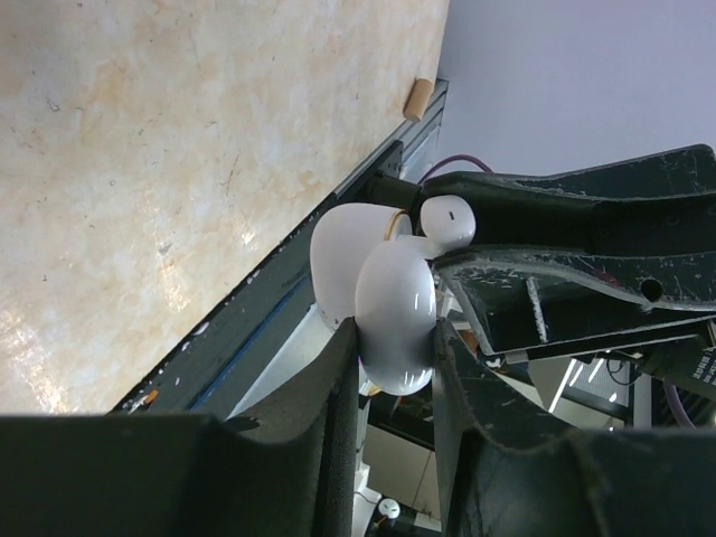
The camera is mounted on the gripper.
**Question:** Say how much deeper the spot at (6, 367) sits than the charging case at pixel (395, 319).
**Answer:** About 9.5 centimeters.

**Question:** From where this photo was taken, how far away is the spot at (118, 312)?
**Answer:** About 27.6 centimeters.

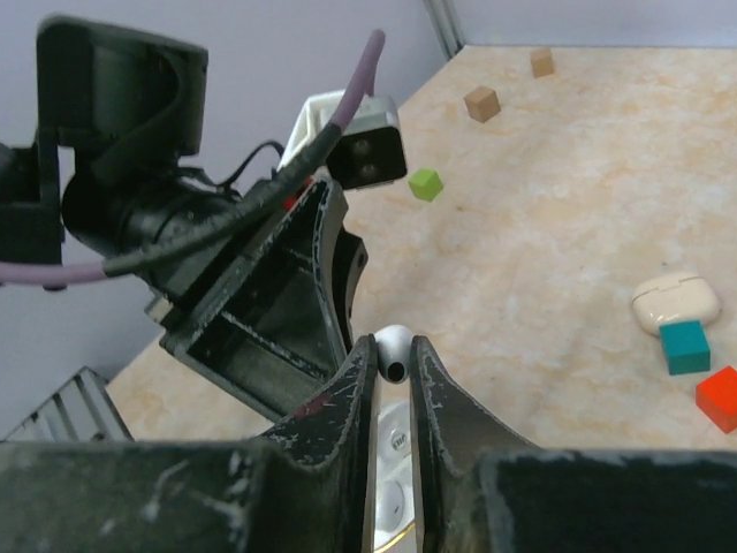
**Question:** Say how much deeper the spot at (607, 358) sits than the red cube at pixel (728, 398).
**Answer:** About 7.6 centimeters.

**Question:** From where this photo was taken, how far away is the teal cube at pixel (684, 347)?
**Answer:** About 30.3 centimeters.

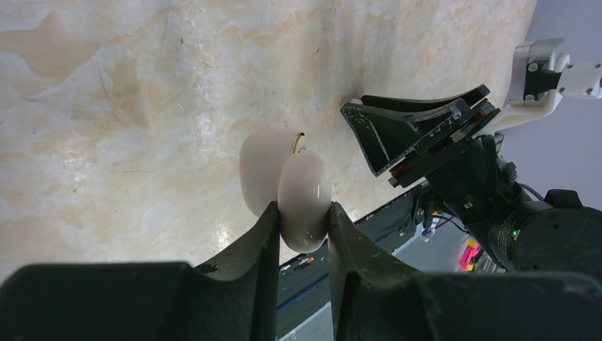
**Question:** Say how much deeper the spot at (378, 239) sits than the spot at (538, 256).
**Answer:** About 28.2 centimeters.

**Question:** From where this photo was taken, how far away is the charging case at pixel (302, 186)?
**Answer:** About 12.2 centimeters.

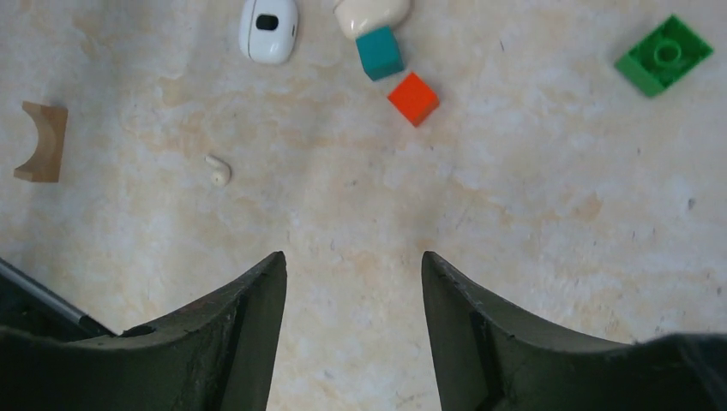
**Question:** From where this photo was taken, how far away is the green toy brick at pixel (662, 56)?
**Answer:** About 21.6 centimeters.

